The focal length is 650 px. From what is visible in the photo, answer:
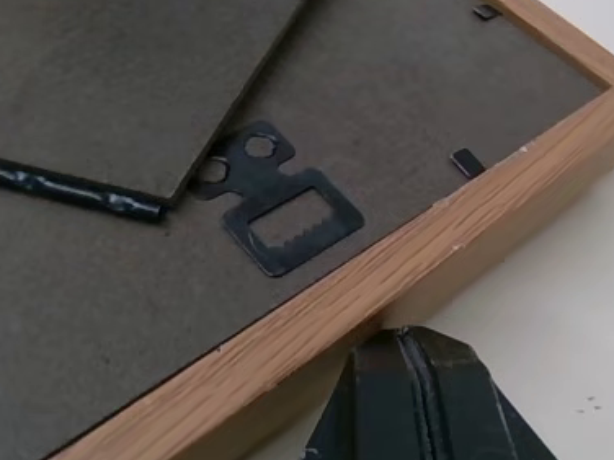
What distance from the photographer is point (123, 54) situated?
12.7 centimetres

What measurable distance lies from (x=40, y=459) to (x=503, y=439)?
5.5cm

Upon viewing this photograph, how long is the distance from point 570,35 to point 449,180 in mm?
54

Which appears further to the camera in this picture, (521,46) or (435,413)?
(521,46)

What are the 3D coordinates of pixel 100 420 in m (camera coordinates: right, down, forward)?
(-0.027, 0.025, 0.082)

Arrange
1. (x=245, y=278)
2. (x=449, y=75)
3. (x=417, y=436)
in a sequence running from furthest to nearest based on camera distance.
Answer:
(x=449, y=75) → (x=245, y=278) → (x=417, y=436)

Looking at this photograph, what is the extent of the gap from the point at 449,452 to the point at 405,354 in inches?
0.63

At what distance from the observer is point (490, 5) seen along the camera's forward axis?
0.484 feet

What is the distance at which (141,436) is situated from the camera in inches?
3.11

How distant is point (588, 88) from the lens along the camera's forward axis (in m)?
0.13

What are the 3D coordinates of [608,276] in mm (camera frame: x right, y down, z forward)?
(66, 10, 136)

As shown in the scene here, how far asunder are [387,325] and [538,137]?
5.3 cm

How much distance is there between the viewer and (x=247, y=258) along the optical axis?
0.332 ft

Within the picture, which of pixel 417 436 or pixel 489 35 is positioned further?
pixel 489 35

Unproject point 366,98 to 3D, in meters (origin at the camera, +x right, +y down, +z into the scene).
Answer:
(0.012, -0.026, 0.131)

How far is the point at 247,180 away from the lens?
11.2 cm

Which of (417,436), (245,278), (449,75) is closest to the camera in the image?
(417,436)

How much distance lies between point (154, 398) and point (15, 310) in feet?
0.09

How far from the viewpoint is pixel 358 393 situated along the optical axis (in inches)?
2.75

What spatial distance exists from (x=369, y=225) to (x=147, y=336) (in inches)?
1.62

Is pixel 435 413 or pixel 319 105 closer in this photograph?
pixel 435 413

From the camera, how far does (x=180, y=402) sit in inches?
3.21

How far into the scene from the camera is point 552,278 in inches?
5.24
